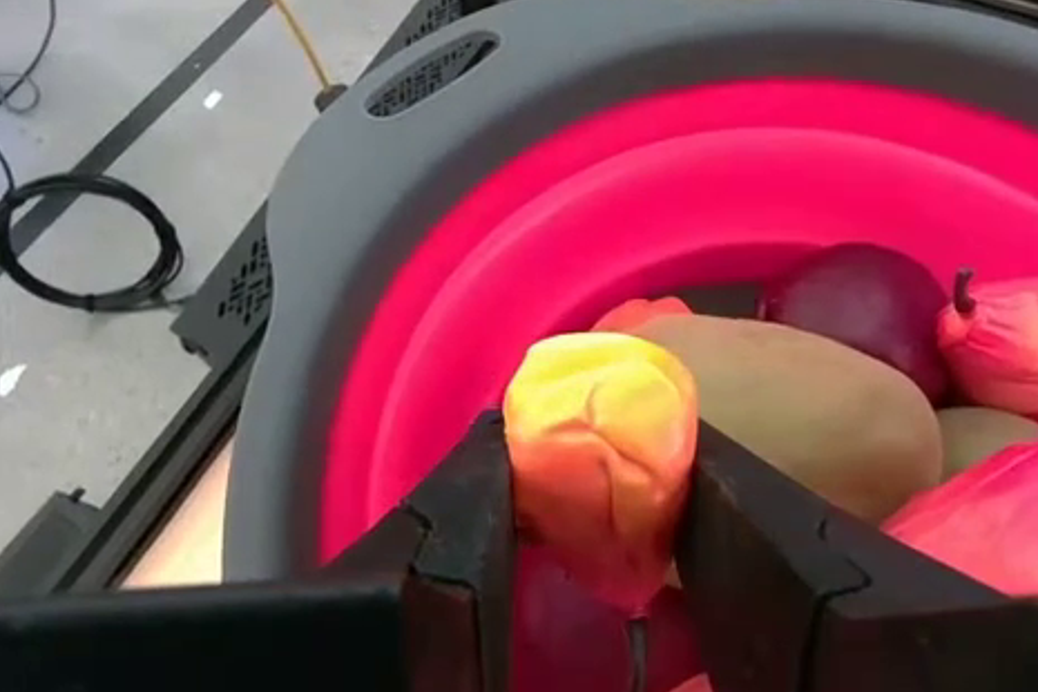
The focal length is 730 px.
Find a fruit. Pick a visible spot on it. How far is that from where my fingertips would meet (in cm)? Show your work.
Where the fingertips would meet: pixel (595, 440), depth ≈ 11.0 cm
Fruit: pixel (1021, 327), depth ≈ 13.9 cm
Ahead = object depth - fingertip depth = 13.9 - 11.0 = 2.9 cm
Right of the fingertips ≈ 8.5 cm
Down from the fingertips ≈ -1.7 cm
Total distance = √(ahead² + right² + down²) = √(2.9² + 8.5² + (-1.7)²) = 9.1 cm
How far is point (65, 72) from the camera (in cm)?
172.6
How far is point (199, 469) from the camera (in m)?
0.34
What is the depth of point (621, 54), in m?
0.15
